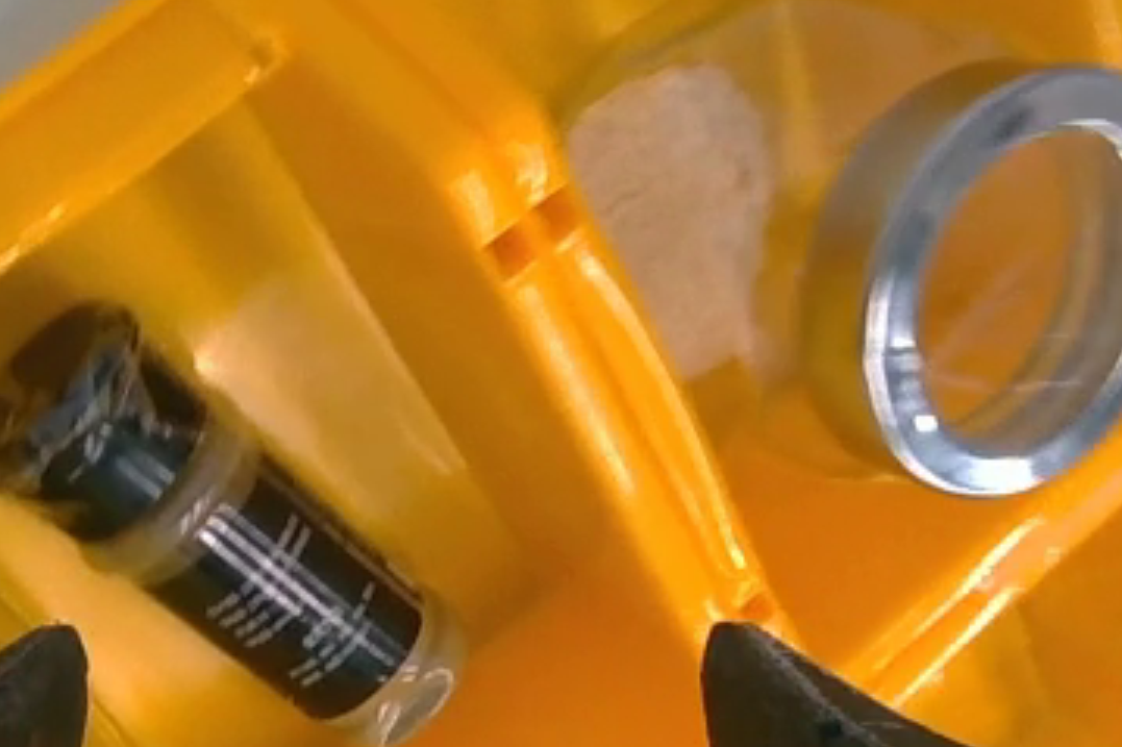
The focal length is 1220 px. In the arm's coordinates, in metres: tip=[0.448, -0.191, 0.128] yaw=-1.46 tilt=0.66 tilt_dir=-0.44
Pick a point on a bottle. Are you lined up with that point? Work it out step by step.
Bottle: at (98, 432)
Going straight down, the gripper lands at: (219, 462)
Offset right in the picture ~ -0.021 m
Offset up in the picture ~ 0.009 m
Picture right, in the arm's axes = (cos(yaw), sin(yaw)) = (cos(-1.46), sin(-1.46)) = (0.111, -0.994)
Picture up, in the arm's axes = (-sin(yaw), cos(yaw)) = (0.994, 0.111)
Move = offset right * picture right + offset up * picture up = -0.021 * (0.111, -0.994) + 0.009 * (0.994, 0.111) = (0.007, 0.022) m
Goal = tip + move = (0.448, -0.191) + (0.007, 0.022) = (0.455, -0.169) m
Distance to move = sqrt(0.007**2 + 0.022**2) = 0.023 m
Lined up (within 0.02 m)? 0.023 >= 0.02, so no
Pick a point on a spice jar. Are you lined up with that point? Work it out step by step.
Spice jar: at (904, 242)
Going straight down, the gripper lands at: (219, 462)
Offset right in the picture ~ 0.089 m
Offset up in the picture ~ 0.043 m
Picture right, in the arm's axes = (cos(yaw), sin(yaw)) = (cos(-1.46), sin(-1.46)) = (0.111, -0.994)
Picture up, in the arm's axes = (-sin(yaw), cos(yaw)) = (0.994, 0.111)
Move = offset right * picture right + offset up * picture up = 0.089 * (0.111, -0.994) + 0.043 * (0.994, 0.111) = (0.053, -0.084) m
Goal = tip + move = (0.448, -0.191) + (0.053, -0.084) = (0.501, -0.275) m
Distance to move = sqrt(0.053**2 + (-0.084)**2) = 0.099 m
Lined up (within 0.02 m)? 0.099 >= 0.02, so no
